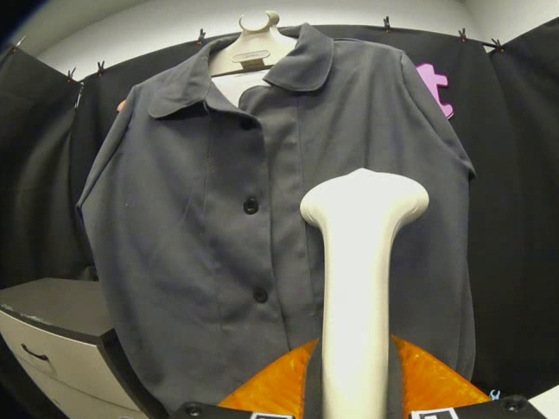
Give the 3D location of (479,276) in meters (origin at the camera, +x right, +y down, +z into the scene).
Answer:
(0.771, 0.302, 0.882)

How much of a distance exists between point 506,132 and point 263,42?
115.8 cm

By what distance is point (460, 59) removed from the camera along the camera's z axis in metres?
0.980

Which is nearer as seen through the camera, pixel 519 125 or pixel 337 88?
pixel 337 88

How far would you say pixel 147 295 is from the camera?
321mm

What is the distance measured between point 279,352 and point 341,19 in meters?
1.667

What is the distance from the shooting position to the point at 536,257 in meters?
0.795

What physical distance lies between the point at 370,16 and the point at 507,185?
127.4 centimetres

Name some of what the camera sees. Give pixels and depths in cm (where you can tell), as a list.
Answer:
- hanger [252,46]
- grey shirt [209,231]: 31.5 cm

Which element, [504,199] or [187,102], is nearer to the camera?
[187,102]

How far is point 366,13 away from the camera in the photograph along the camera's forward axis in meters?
1.184

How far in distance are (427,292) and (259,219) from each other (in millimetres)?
202

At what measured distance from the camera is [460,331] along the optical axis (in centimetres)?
24.7

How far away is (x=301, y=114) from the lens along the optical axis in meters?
0.328

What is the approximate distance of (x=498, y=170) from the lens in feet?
2.987

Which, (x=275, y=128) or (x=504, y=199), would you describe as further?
(x=504, y=199)

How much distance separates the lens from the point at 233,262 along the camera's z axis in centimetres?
30.4

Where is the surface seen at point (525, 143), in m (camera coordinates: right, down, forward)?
(1.043, -0.367, 0.863)
